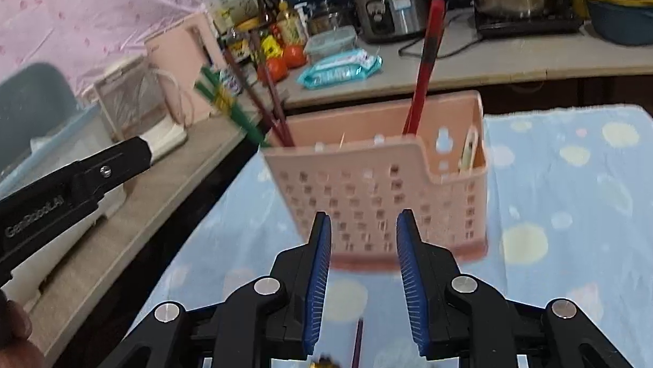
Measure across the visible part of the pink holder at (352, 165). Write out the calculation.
Actual size ≈ 15.7 cm
Opposite edges: (369, 104), (390, 268)
Size in pixels = √((390 - 369)² + (268 - 104)²) = 165 px
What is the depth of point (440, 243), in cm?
28.6
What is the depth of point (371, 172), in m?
0.253
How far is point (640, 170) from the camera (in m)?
0.303
